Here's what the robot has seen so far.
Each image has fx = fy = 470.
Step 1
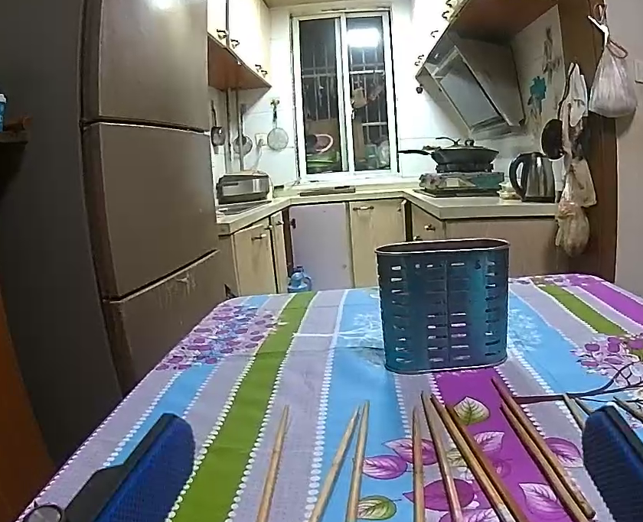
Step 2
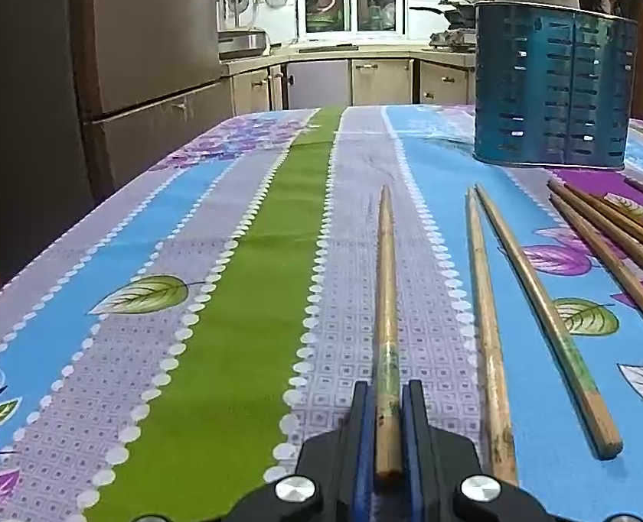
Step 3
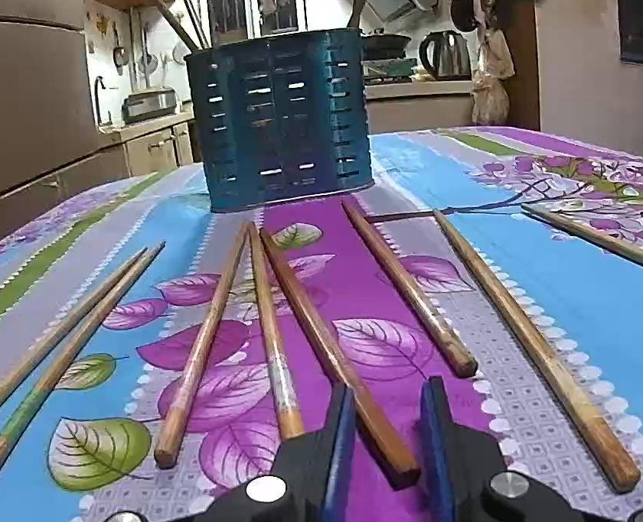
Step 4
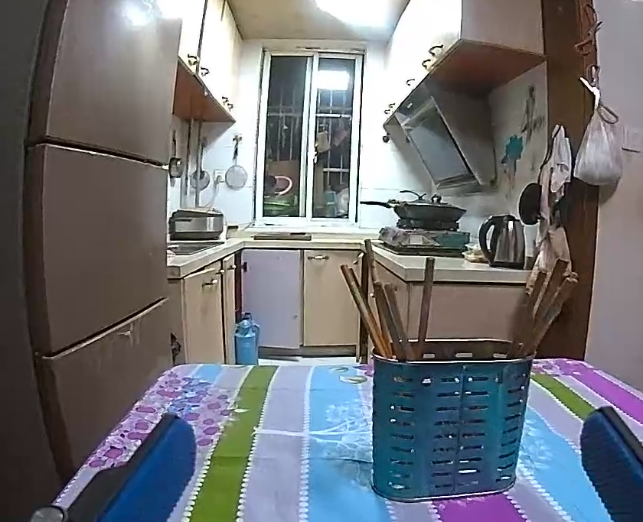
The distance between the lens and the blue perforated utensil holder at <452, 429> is 0.385 meters.
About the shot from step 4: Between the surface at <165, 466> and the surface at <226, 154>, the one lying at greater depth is the surface at <226, 154>.
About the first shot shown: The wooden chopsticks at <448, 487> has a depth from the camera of 0.304 meters.
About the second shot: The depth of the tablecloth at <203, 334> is 0.182 meters.
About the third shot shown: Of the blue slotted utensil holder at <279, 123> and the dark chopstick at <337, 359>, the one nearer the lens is the dark chopstick.
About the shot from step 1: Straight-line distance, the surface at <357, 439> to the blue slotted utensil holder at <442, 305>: 0.183 meters.
